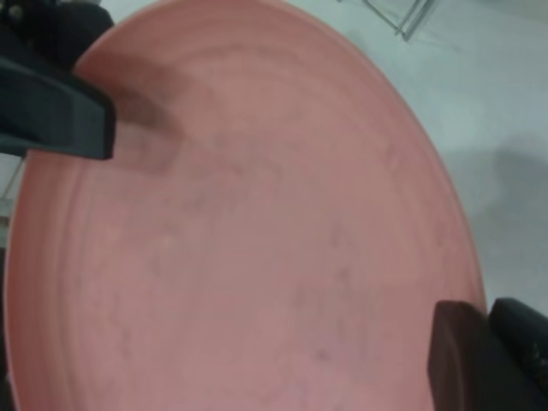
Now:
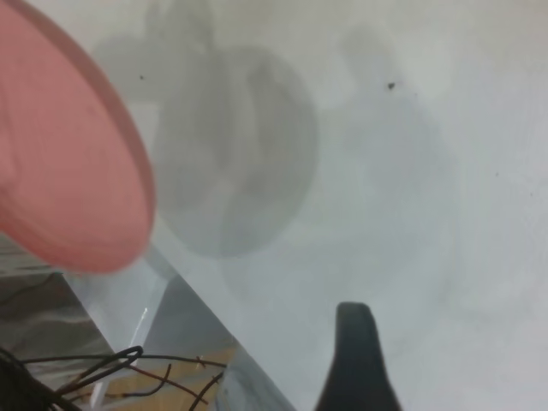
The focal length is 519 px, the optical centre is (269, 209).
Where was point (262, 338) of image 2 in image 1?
out of view
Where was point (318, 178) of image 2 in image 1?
hidden
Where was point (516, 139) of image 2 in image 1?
out of view
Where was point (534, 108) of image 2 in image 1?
out of view
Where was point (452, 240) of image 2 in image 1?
out of view
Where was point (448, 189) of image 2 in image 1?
out of view
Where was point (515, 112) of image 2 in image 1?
out of view
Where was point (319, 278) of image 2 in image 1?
out of view
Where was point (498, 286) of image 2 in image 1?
out of view
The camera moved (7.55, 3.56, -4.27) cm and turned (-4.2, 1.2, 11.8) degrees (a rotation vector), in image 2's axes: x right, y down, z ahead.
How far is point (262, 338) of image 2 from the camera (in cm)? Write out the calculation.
Same point in image 1: out of view, so can't triangulate
Depth by eye ≈ 41.3 cm
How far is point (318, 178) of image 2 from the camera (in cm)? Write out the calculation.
Same point in image 1: hidden, so can't triangulate
Depth by eye ≈ 37.4 cm
